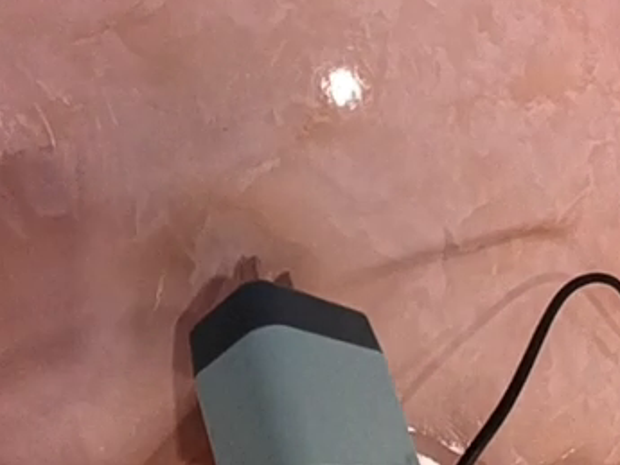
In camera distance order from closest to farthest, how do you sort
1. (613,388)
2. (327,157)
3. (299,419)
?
(299,419) → (327,157) → (613,388)

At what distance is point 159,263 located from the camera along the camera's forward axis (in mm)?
148

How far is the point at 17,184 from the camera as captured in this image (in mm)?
131

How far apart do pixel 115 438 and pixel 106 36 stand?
0.10 m

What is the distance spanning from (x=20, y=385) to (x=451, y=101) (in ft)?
0.48

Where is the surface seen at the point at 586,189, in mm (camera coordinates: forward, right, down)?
(228, 106, -17)

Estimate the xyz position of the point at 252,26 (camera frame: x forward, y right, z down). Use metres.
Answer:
(0.158, -0.015, -0.053)

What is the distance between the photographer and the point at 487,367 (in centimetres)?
20.3

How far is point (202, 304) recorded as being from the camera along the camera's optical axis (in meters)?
0.15

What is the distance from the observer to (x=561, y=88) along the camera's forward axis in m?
0.22

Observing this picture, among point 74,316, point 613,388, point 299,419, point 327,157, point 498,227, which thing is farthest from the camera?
point 613,388

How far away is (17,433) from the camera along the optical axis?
0.13 meters

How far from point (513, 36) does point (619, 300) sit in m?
0.12

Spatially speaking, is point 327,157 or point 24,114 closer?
point 24,114

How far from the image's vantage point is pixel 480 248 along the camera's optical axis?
19.9 centimetres

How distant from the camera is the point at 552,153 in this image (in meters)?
0.22

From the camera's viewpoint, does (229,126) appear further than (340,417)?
Yes

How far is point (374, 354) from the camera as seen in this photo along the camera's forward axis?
142mm

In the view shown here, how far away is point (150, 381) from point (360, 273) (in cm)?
6.5

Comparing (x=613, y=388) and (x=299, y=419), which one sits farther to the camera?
(x=613, y=388)

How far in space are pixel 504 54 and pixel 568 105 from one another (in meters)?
0.04

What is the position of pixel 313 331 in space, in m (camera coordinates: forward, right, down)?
(0.133, 0.001, 0.021)

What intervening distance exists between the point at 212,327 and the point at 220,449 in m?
0.03
